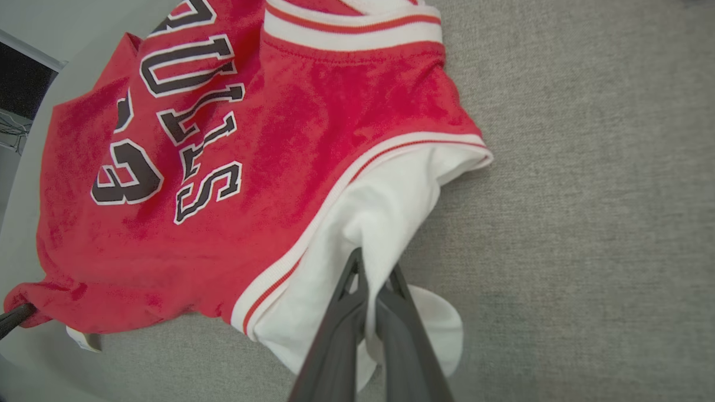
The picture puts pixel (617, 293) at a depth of 10.2 cm.
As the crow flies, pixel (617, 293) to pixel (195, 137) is 23.8 cm.
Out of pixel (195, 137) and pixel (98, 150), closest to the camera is pixel (195, 137).
